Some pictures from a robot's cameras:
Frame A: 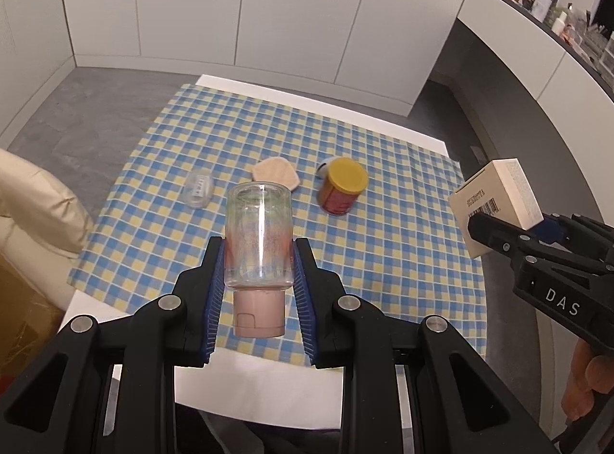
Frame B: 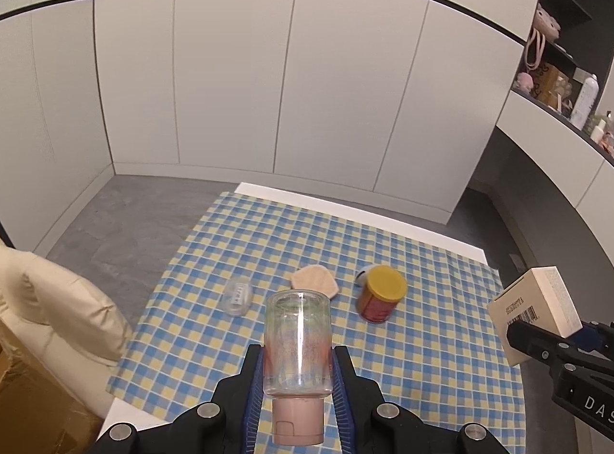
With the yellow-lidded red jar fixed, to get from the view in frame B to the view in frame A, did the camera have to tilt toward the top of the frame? no
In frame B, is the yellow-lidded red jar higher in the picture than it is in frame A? no
